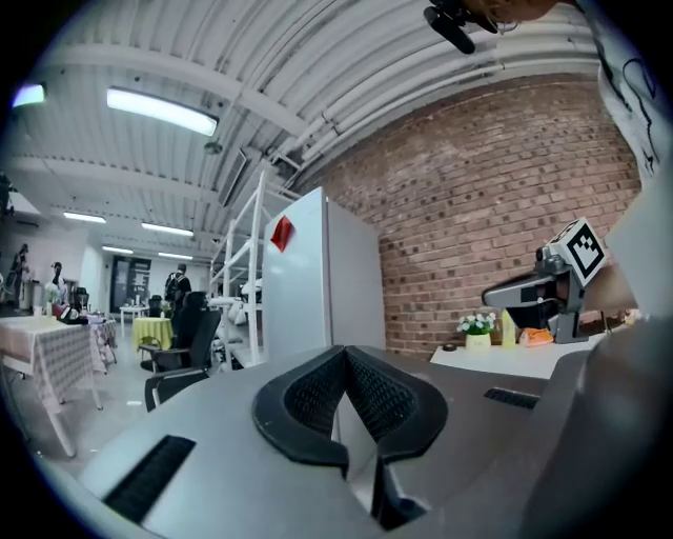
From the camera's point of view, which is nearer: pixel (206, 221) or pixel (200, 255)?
pixel (206, 221)
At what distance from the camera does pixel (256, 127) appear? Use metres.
1.35 m
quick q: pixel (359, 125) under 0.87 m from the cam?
no
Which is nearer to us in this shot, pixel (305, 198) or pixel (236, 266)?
pixel (305, 198)
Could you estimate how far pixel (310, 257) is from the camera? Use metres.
0.62 m
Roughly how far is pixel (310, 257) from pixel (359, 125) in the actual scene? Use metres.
1.33 m
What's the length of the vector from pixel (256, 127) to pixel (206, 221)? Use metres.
2.79 m
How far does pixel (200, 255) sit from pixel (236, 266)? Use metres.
3.52 m
